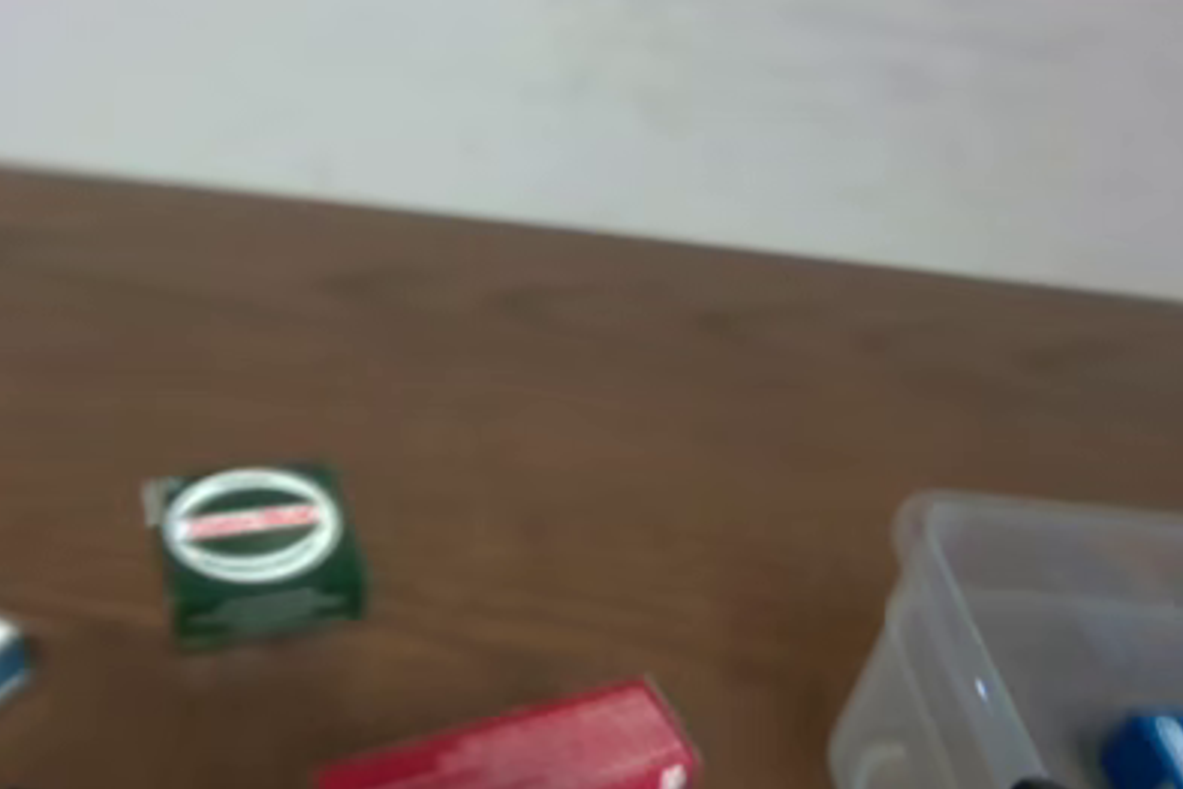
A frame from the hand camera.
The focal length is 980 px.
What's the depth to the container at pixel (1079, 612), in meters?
0.302 m
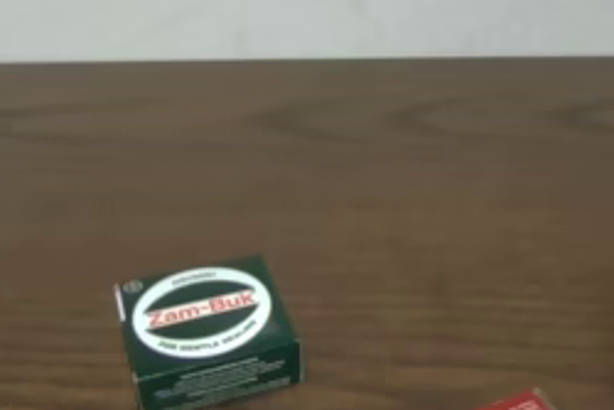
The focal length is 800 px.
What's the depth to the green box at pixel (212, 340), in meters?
0.313 m
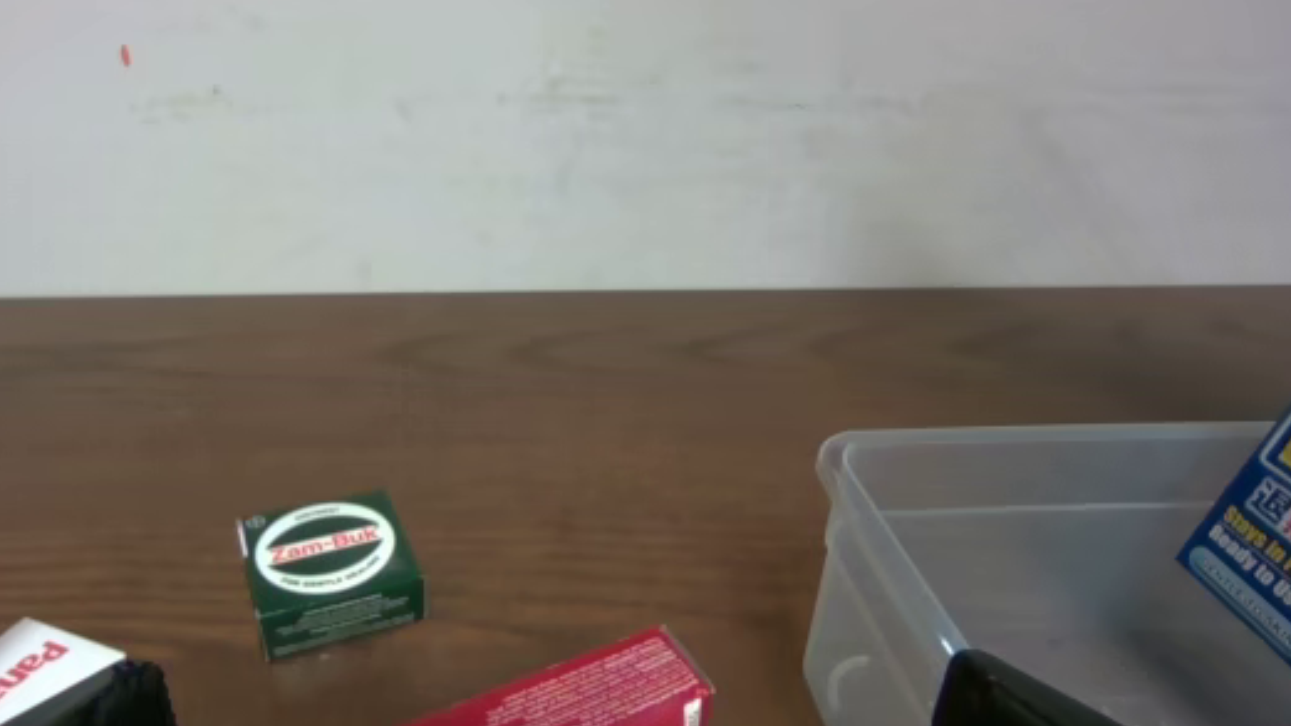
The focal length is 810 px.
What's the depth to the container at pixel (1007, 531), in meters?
0.289 m
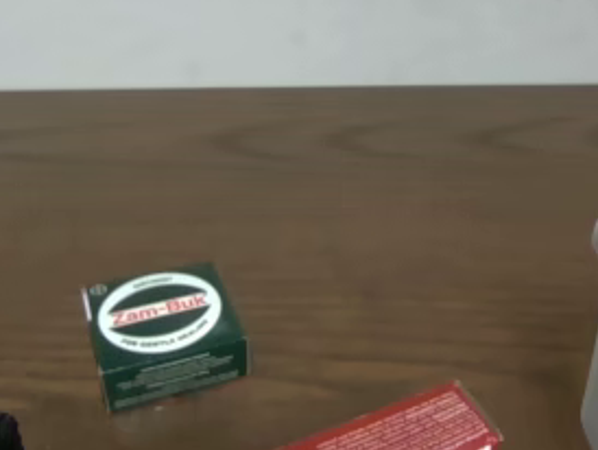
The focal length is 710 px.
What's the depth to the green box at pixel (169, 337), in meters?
0.313 m
